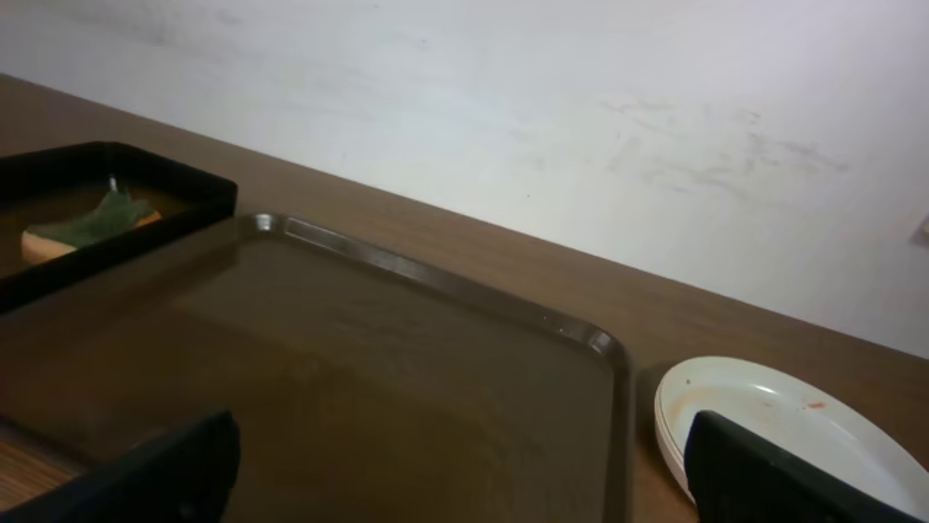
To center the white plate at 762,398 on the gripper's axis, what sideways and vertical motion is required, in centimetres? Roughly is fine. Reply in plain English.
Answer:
In the gripper's own frame, pointing the fingers straight at the white plate at 762,398 calls for a shift of 26 centimetres to the right and 20 centimetres down.
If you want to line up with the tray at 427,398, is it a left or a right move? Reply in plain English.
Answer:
Relative to my fingers, the tray at 427,398 is on my left.
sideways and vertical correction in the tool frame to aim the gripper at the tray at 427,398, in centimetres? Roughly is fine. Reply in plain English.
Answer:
The alignment correction needed for the tray at 427,398 in the tool frame is 3 centimetres to the left and 16 centimetres down.
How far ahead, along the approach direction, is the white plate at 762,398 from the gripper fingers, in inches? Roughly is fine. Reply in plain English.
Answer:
For the fingertips to be even with the white plate at 762,398, the arm must advance 10 inches.
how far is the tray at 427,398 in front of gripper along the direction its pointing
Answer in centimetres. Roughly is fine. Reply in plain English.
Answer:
In the gripper's forward direction, the gap from the tips to the tray at 427,398 measures 20 centimetres.
